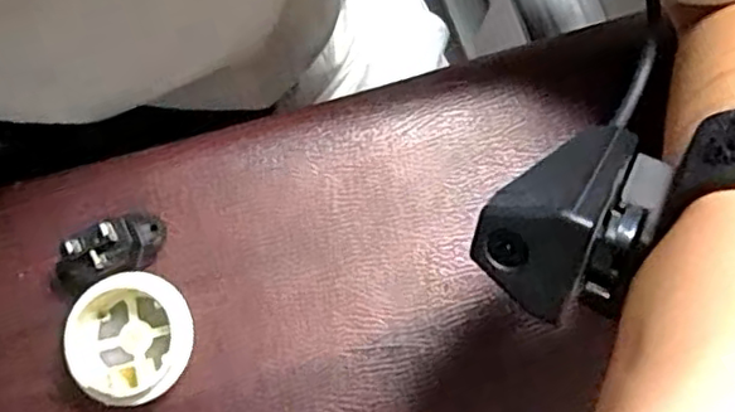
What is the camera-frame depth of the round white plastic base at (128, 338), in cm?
29.4
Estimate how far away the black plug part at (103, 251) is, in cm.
29.6
